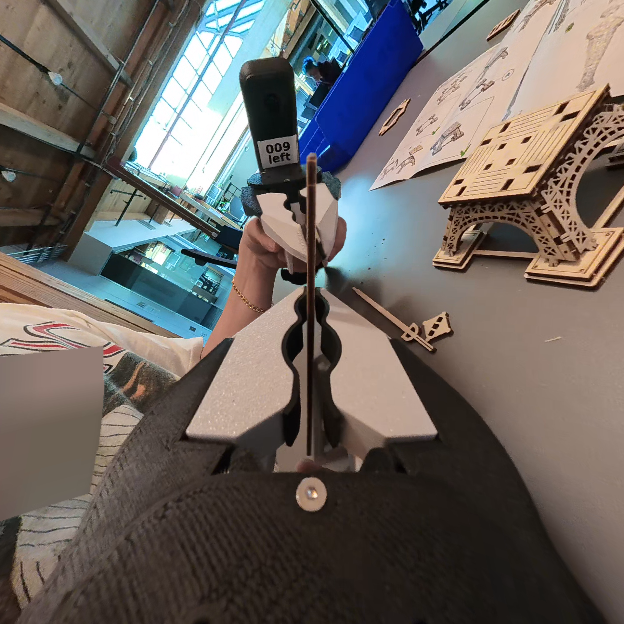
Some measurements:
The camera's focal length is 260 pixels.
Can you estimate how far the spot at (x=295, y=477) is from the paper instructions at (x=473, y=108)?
It's about 30.0 cm.
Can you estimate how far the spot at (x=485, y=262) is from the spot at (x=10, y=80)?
It's about 468.1 cm.
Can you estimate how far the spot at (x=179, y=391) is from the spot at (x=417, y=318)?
It's about 13.7 cm.
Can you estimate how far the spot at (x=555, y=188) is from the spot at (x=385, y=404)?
It's about 10.6 cm.
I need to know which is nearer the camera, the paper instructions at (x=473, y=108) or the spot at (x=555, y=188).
The spot at (x=555, y=188) is closest.
